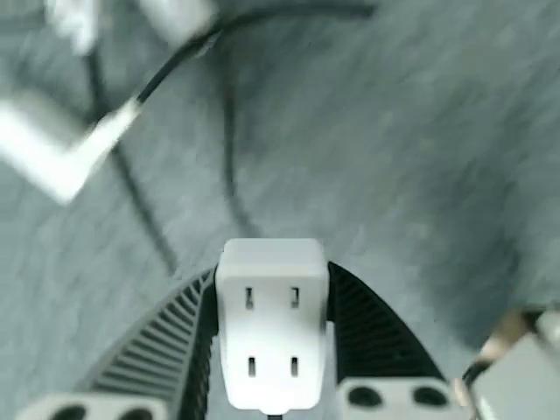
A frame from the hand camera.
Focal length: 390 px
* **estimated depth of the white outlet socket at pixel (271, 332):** 11.4 centimeters
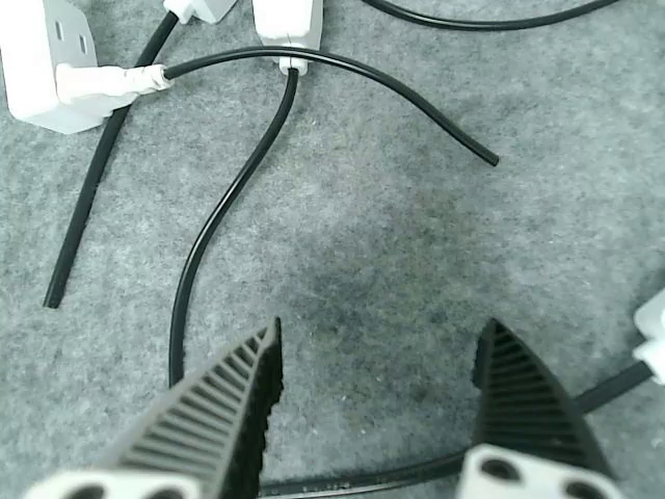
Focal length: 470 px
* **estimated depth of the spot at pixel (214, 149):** 18.6 centimeters
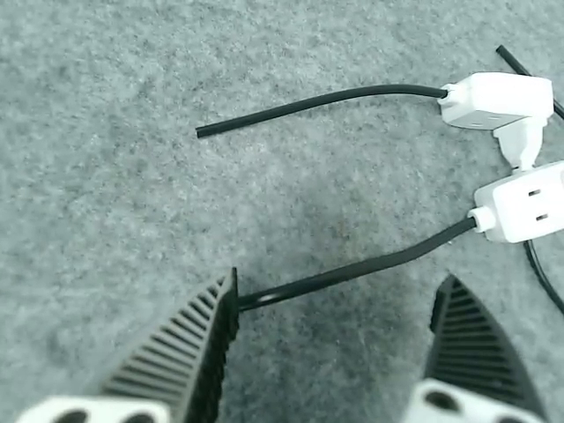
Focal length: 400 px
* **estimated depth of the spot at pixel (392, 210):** 18.5 centimeters
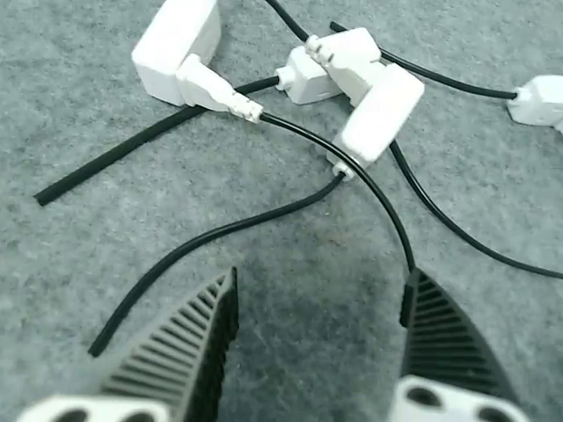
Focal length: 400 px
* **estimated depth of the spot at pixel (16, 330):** 13.8 centimeters
